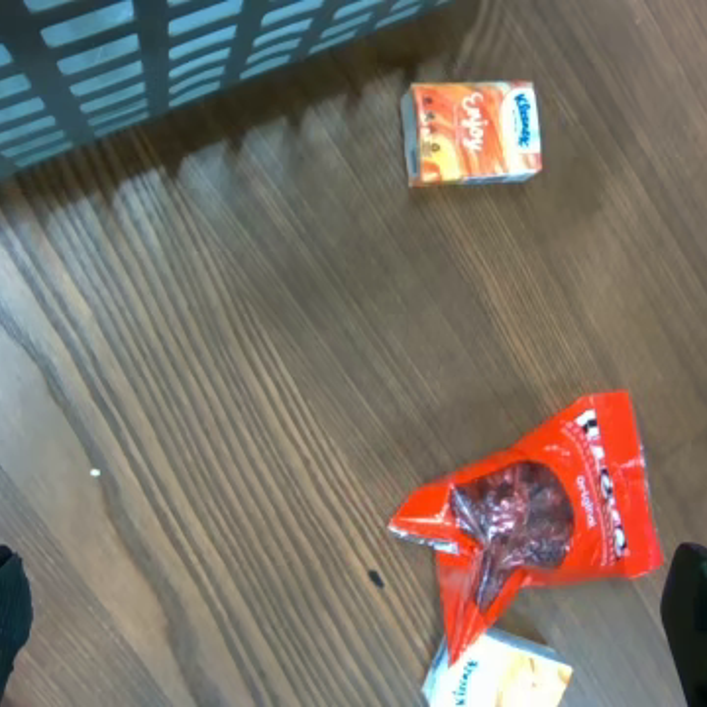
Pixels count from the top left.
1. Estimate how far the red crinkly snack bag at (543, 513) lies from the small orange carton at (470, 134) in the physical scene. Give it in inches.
around 8.3 in
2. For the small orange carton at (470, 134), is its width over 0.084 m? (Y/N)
N
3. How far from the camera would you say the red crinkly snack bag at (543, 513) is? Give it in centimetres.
around 34.5 cm
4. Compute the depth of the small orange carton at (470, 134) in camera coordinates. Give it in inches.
around 13.8 in
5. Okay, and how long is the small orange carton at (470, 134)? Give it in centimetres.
around 7.7 cm
